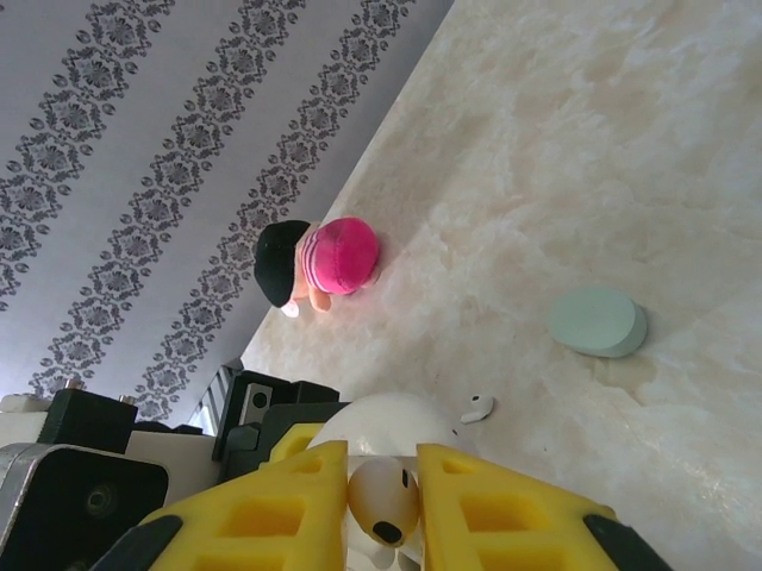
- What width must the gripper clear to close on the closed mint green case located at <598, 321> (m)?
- 0.059 m
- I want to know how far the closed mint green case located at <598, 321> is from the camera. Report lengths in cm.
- 28.8 cm
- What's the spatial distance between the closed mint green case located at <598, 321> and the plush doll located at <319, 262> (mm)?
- 316 mm
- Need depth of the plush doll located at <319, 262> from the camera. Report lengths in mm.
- 525 mm
